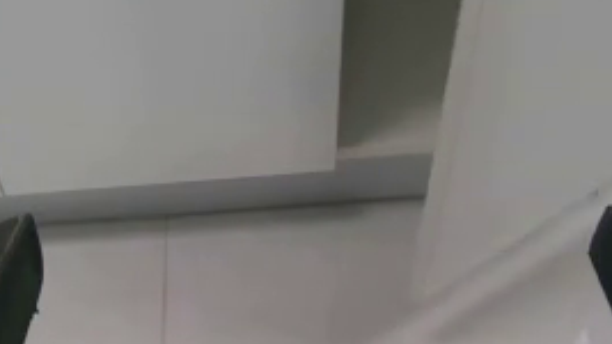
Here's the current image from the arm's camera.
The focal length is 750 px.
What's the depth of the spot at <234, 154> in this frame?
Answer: 34.7 in
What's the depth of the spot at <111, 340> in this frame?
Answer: 33.9 in
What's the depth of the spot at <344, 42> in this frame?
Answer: 41.7 in
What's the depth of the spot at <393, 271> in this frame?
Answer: 37.4 in
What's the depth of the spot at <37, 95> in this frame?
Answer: 31.1 in
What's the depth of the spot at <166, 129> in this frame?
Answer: 33.2 in
